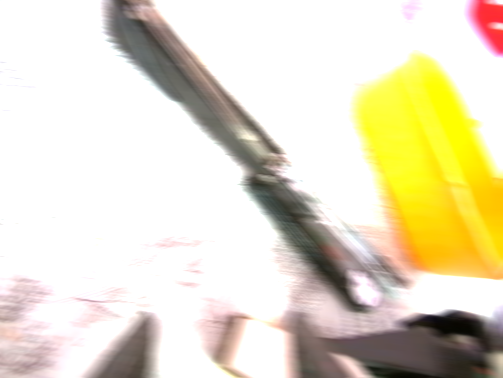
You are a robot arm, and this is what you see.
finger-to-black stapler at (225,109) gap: 11 cm
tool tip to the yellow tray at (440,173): 25 cm
